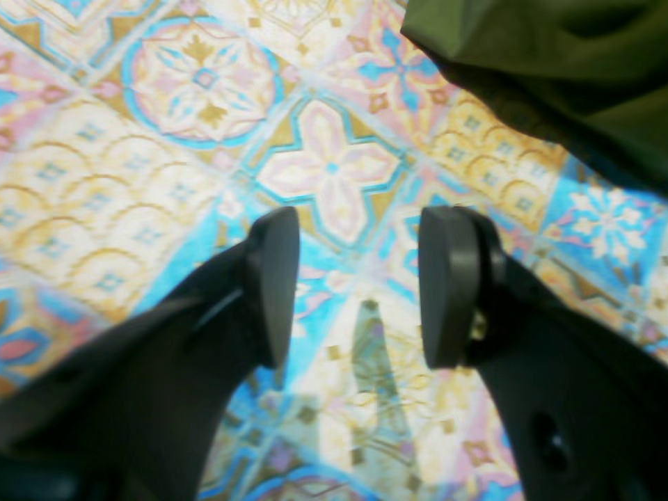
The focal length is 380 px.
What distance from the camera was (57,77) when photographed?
0.707ft

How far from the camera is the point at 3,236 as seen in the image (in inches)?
7.61

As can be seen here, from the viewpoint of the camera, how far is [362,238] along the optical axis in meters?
0.221

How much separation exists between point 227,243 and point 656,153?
0.278 metres

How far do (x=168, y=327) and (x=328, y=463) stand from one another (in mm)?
152

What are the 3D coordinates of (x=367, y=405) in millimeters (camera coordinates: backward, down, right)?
(-199, 82, 18)

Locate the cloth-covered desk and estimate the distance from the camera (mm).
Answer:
[129,174], 208 mm

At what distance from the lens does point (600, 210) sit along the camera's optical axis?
24.9 cm

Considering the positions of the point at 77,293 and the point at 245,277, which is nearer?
the point at 245,277

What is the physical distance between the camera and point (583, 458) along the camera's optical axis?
2.31 inches

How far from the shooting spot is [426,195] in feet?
0.770

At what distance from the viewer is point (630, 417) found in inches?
1.95

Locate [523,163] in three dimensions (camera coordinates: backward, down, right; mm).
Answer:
(-251, -60, 132)

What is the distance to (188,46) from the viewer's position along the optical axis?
0.760ft

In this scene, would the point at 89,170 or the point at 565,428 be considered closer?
the point at 565,428

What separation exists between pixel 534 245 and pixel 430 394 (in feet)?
0.388

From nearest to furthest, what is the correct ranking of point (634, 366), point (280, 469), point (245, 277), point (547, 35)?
1. point (634, 366)
2. point (245, 277)
3. point (280, 469)
4. point (547, 35)

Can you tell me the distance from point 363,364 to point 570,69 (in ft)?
0.723
